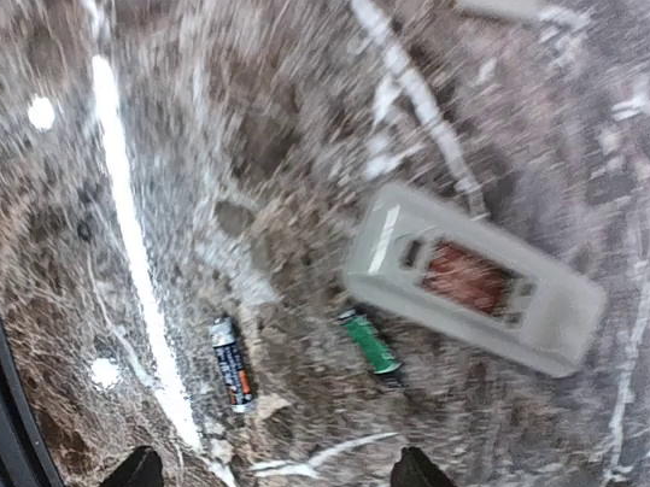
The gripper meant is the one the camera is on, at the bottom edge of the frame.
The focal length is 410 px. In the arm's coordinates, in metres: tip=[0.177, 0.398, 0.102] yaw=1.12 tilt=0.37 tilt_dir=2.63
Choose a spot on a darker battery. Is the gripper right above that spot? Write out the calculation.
Darker battery: pixel (232, 364)
Going straight down, the gripper lands at: (274, 363)
Error right in the picture ≈ -0.018 m
Error up in the picture ≈ 0.002 m
Picture right, in the arm's axes = (cos(yaw), sin(yaw)) = (cos(1.12), sin(1.12)) = (0.436, 0.900)
Picture up, in the arm's axes = (-sin(yaw), cos(yaw)) = (-0.900, 0.436)
Move = error right · picture right + error up · picture up = -0.018 · (0.436, 0.900) + 0.002 · (-0.900, 0.436) = (-0.010, -0.015) m
Target = tip + move = (0.177, 0.398) + (-0.010, -0.015) = (0.167, 0.383) m
Distance to move = √((-0.010)² + (-0.015)²) = 0.018 m
Lined up (within 0.02 m)? 0.018 < 0.02, so yes
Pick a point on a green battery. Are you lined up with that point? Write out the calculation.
Green battery: pixel (370, 345)
Going straight down, the gripper lands at: (274, 363)
Error right in the picture ≈ 0.040 m
Error up in the picture ≈ 0.009 m
Picture right, in the arm's axes = (cos(yaw), sin(yaw)) = (cos(1.12), sin(1.12)) = (0.436, 0.900)
Picture up, in the arm's axes = (-sin(yaw), cos(yaw)) = (-0.900, 0.436)
Move = error right · picture right + error up · picture up = 0.040 · (0.436, 0.900) + 0.009 · (-0.900, 0.436) = (0.009, 0.040) m
Target = tip + move = (0.177, 0.398) + (0.009, 0.040) = (0.186, 0.438) m
Distance to move = √(0.009² + 0.040²) = 0.041 m
Lined up (within 0.02 m)? 0.041 ≥ 0.02, so no
